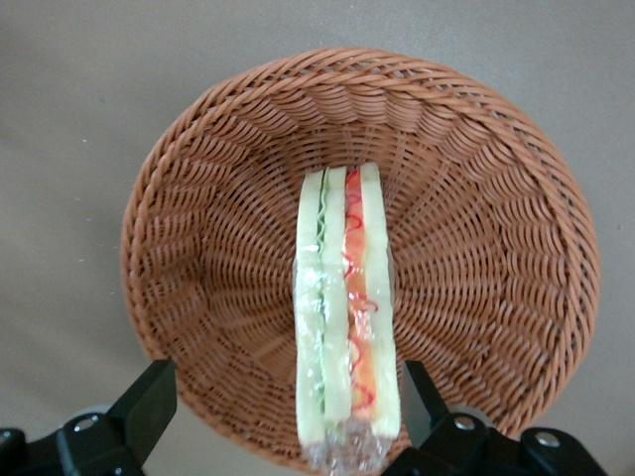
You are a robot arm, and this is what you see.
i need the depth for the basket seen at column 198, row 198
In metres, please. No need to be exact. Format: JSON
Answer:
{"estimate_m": 0.27}
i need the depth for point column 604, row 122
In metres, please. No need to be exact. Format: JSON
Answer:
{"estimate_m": 0.24}
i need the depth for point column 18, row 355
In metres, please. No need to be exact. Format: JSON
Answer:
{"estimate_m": 0.36}
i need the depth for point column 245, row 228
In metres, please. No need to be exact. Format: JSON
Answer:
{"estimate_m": 0.28}
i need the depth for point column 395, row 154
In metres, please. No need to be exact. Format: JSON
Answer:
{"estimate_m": 0.25}
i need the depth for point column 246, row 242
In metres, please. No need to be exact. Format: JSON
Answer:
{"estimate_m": 0.28}
